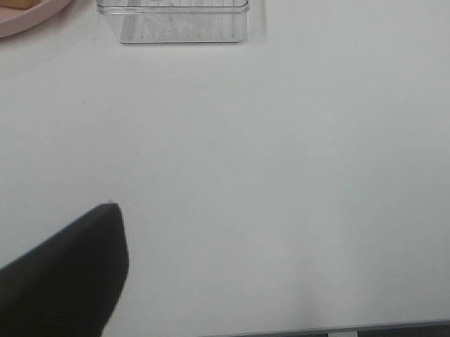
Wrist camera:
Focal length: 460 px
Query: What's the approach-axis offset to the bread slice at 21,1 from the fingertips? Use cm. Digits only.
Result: 35.4
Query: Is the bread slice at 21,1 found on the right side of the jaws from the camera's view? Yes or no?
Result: No.
